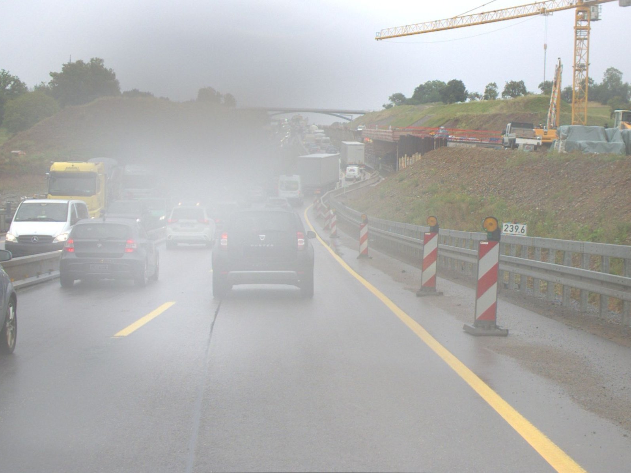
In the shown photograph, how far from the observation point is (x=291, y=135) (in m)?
23.0

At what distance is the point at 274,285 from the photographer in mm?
23206

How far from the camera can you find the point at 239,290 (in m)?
23.0

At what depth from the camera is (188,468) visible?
813 centimetres

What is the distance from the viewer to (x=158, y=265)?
26452 mm

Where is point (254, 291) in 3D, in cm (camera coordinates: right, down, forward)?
(-105, 94, 2307)

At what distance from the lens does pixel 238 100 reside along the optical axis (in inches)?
905

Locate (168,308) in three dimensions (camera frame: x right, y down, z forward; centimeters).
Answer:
(-228, 111, 2107)

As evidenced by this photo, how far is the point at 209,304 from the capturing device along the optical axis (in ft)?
74.8

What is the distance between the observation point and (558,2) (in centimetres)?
1688

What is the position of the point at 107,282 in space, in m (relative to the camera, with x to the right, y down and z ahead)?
(-4.03, 0.89, 26.16)

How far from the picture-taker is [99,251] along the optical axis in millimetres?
26100
